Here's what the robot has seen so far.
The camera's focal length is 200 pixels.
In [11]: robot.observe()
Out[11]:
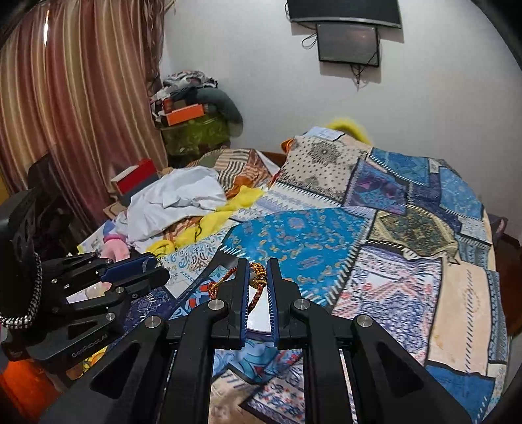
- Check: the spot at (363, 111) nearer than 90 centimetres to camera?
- No.
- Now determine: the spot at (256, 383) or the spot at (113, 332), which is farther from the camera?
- The spot at (256, 383).
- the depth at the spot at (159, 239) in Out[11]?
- 65.5 centimetres.
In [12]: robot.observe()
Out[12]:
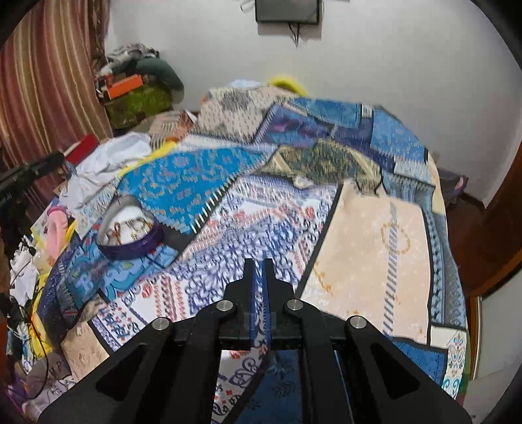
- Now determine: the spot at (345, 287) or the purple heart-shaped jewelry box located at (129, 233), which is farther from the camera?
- The purple heart-shaped jewelry box located at (129, 233).
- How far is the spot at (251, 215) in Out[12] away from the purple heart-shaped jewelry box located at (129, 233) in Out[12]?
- 17.9 centimetres.
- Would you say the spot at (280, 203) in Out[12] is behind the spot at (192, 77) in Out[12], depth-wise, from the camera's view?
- No.
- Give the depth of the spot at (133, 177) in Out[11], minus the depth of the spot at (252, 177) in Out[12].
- 66.5 centimetres.
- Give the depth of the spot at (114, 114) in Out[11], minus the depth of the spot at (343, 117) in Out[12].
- 61.4 centimetres.
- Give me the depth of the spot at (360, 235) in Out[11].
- 38.0 centimetres.
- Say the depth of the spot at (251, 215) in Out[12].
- 28.5 centimetres.
